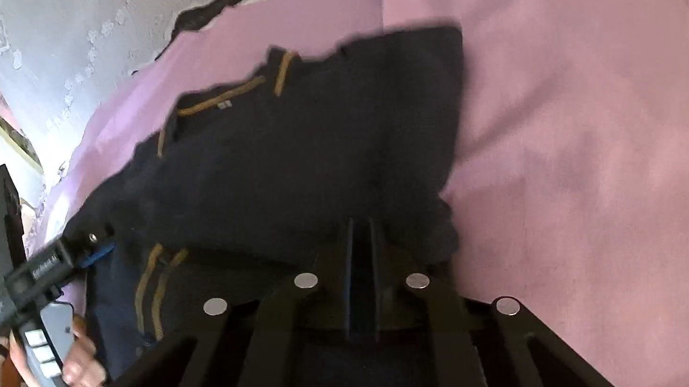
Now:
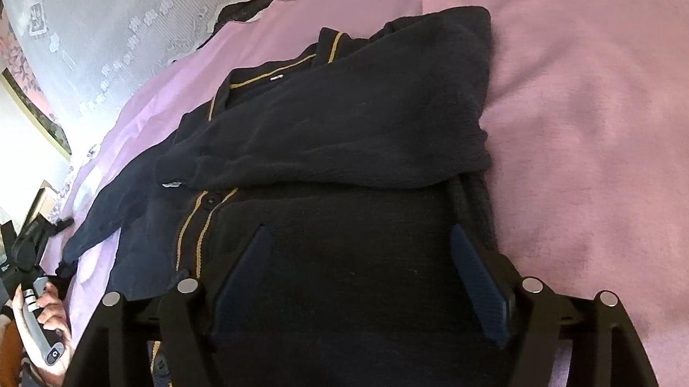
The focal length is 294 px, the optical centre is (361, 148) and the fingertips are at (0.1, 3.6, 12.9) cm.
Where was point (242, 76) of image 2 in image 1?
[191, 101]
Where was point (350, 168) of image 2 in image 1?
[295, 248]
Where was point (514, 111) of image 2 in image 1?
[490, 169]
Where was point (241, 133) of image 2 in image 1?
[187, 179]
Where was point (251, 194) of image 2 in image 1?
[199, 260]
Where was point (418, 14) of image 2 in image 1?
[376, 33]
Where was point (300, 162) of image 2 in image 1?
[243, 233]
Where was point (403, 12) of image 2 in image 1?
[362, 25]
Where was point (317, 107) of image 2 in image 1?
[261, 155]
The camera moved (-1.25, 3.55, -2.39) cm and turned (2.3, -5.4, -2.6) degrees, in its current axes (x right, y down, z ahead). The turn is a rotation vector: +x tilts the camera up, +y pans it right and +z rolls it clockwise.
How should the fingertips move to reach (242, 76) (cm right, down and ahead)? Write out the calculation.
Match in image 1: (191, 101)
Lens distortion: large, but it mostly cancels out here
With the camera's turn undone = (191, 101) rotated by (-2.3, 5.4, 2.6) degrees = (229, 108)
Shift in y = 108 − 76 = 32 px
Pixels from centre = 108 − 148 = -40 px
Depth = (focal length × move down − pixels from centre × move ahead) / shift = (294 × 3.55 − (-40) × (-2.39)) / 32 = (1043.7 − 95.6) / 32 = 948.1 / 32 = 29.6 cm
Right of the camera ≈ -13.0 cm
Down from the camera ≈ -7.9 cm
From the fingertips = (right, down, depth) − fingertips = (-13.0, -7.9, 29.6) − (0.1, 3.6, 12.9) = (-13.1, -11.5, 16.7) cm
Would closing now pinch that exact spot? no
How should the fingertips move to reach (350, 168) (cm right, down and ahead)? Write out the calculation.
Match in image 1: (295, 248)
Lens distortion: small
With the camera's turn undone = (295, 248) rotated by (-2.3, 5.4, 2.6) degrees = (318, 257)
Shift in y = 257 − 168 = 89 px
Pixels from centre = 257 − 148 = 109 px
Depth = (focal length × move down − pixels from centre × move ahead) / shift = (294 × 3.55 − 109 × (-2.39)) / 89 = (1043.7 − (-260.51)) / 89 = 1304.21 / 89 = 14.7 cm
Right of the camera = (x − centre x) × depth / focal length = (350 − 361) × 14.7 / 294 = -0.5 cm
Down from the camera = (y − centre y) × depth / focal length = (168 − 148) × 14.7 / 294 = 1.0 cm
From the fingertips = (right, down, depth) − fingertips = (-0.5, 1.0, 14.7) − (0.1, 3.6, 12.9) = (-0.6, -2.6, 1.8) cm
Would closing now pinch that exact spot? no
